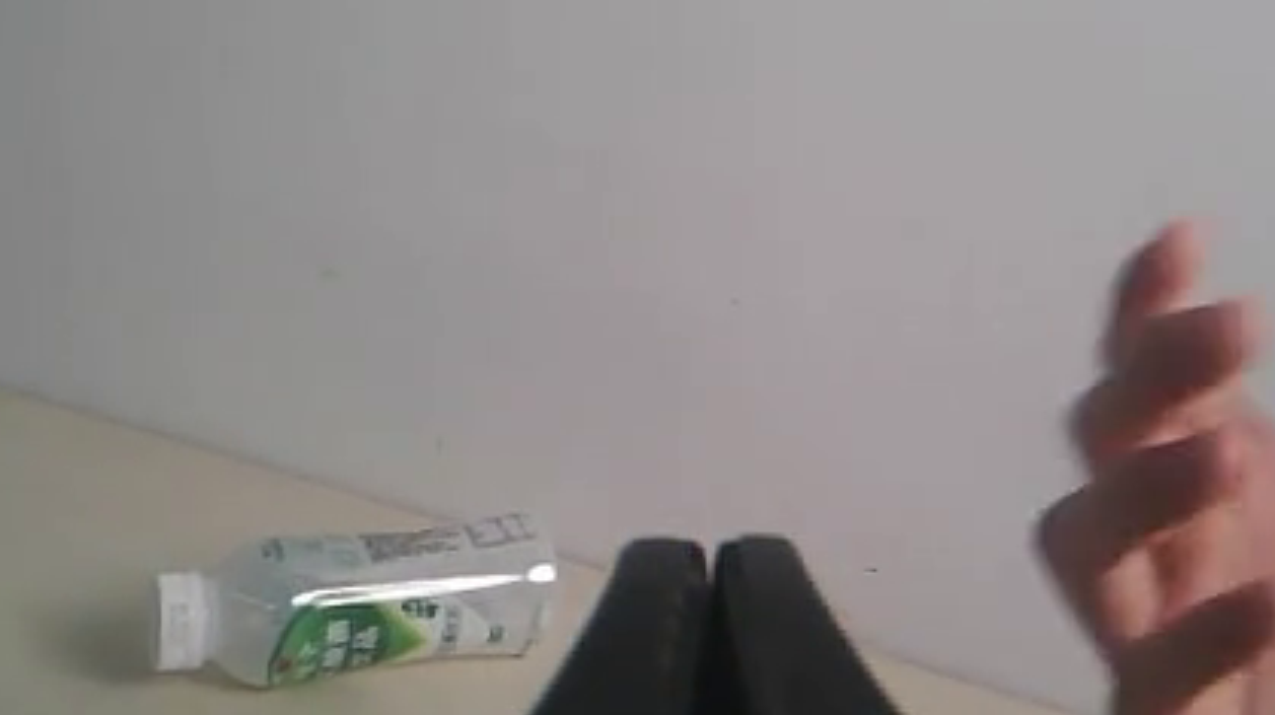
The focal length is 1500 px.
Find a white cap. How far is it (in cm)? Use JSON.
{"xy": [181, 631], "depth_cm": 63.1}
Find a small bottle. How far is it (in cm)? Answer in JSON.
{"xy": [296, 610], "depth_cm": 63.6}
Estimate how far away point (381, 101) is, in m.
0.782
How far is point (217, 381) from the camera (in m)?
0.857
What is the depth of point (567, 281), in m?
0.769
